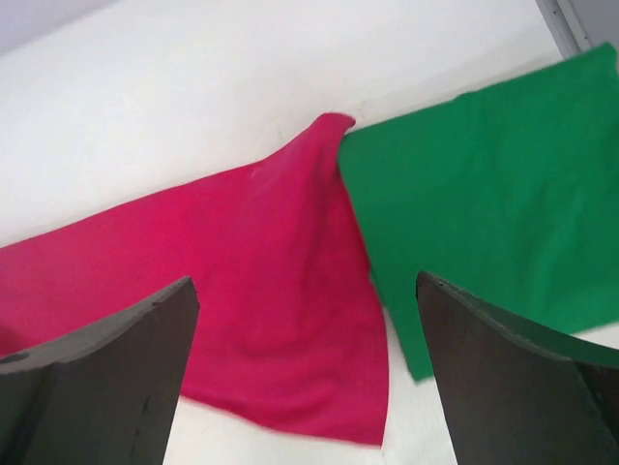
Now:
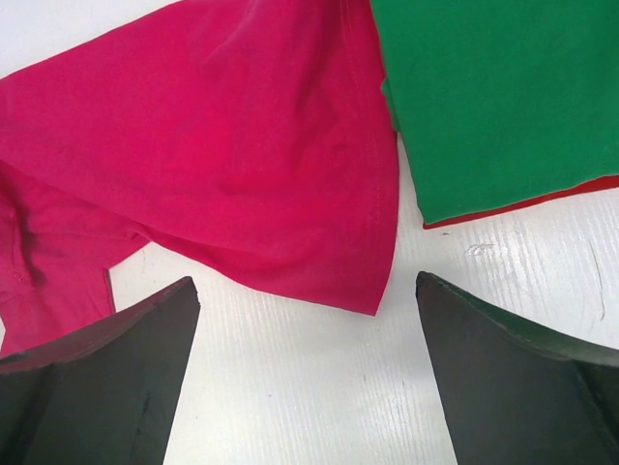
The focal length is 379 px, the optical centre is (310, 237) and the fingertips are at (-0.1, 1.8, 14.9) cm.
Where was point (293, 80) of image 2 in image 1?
[296, 264]
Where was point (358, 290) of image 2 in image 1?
[364, 427]
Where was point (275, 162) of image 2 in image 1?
[284, 326]
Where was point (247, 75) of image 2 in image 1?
[255, 256]
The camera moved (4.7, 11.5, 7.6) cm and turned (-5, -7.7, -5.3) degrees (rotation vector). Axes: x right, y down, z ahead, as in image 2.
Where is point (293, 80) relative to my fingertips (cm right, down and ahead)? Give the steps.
Match in image 1: (296, 264)
Lens distortion: small
With the camera's turn undone = (296, 264) rotated by (5, 7.7, 5.3) degrees = (346, 232)
Shift in y = 232 − 80 = 152 px
Pixels from centre = 232 − 237 = -5 px
Depth = (focal length × move down − pixels from centre × move ahead) / shift = (379 × 11.5 − (-5) × 7.6) / 152 = (4358.5 − (-38)) / 152 = 4396.5 / 152 = 28.9 cm
Right of the camera = (x − centre x) × depth / focal length = (293 − 310) × 28.9 / 379 = -1.3 cm
Down from the camera = (y − centre y) × depth / focal length = (80 − 237) × 28.9 / 379 = -12.0 cm
Offset = (right, down, depth) − fingertips = (-1.3, -12.0, 28.9) − (-0.1, 1.8, 14.9) = (-1.2, -13.8, 14.0) cm
Between the fingers? no
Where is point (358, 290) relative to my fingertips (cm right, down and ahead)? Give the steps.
Match in image 1: (364, 427)
Lens distortion: small
With the camera's turn undone = (364, 427) rotated by (5, 7.7, 5.3) degrees = (398, 398)
Shift in y = 398 − 290 = 108 px
Pixels from centre = 398 − 237 = 161 px
Depth = (focal length × move down − pixels from centre × move ahead) / shift = (379 × 11.5 − 161 × 7.6) / 108 = (4358.5 − 1223.6) / 108 = 3134.9 / 108 = 29.0 cm
Right of the camera = (x − centre x) × depth / focal length = (358 − 310) × 29.0 / 379 = 3.7 cm
Down from the camera = (y − centre y) × depth / focal length = (290 − 237) × 29.0 / 379 = 4.1 cm
Offset = (right, down, depth) − fingertips = (3.7, 4.1, 29.0) − (-0.1, 1.8, 14.9) = (3.8, 2.3, 14.1) cm
Between the fingers? no
